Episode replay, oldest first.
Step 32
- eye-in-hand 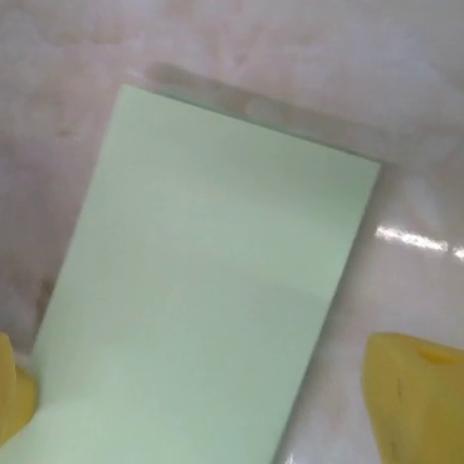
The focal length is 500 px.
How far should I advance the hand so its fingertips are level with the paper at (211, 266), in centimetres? Around 7.6 cm.
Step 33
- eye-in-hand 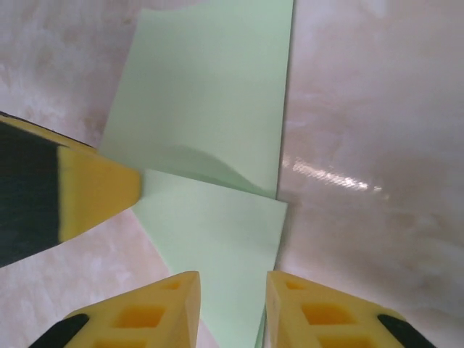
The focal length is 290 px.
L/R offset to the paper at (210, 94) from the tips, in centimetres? 1.2 cm left.
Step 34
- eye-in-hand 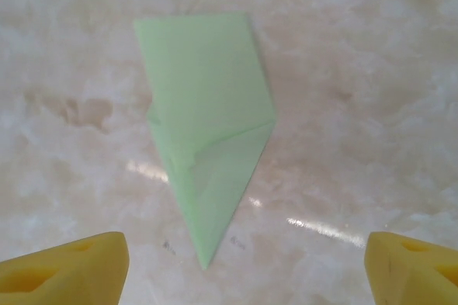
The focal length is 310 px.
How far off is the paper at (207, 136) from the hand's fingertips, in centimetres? Around 17.0 cm.
